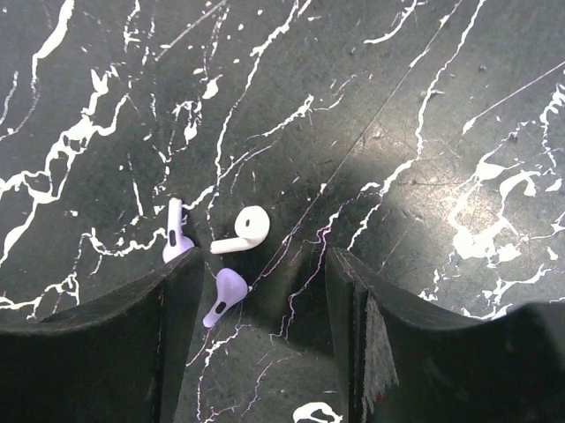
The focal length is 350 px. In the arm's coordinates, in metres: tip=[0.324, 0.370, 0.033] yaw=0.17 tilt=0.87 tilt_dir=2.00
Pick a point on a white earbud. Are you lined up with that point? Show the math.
White earbud: pixel (252, 222)
Spot straight below the gripper: (273, 249)
Error right in the picture ≈ -0.009 m
Error up in the picture ≈ 0.013 m
Picture right, in the arm's axes = (cos(yaw), sin(yaw)) = (cos(0.17), sin(0.17)) = (0.986, 0.169)
Picture up, in the arm's axes = (-sin(yaw), cos(yaw)) = (-0.169, 0.986)
Move = error right × picture right + error up × picture up = -0.009 × (0.986, 0.169) + 0.013 × (-0.169, 0.986) = (-0.011, 0.011) m
Goal = tip + move = (0.324, 0.370) + (-0.011, 0.011) = (0.313, 0.381) m
Distance to move = √((-0.011)² + 0.011²) = 0.016 m
Lined up (within 0.02 m)? 0.016 < 0.02, so yes
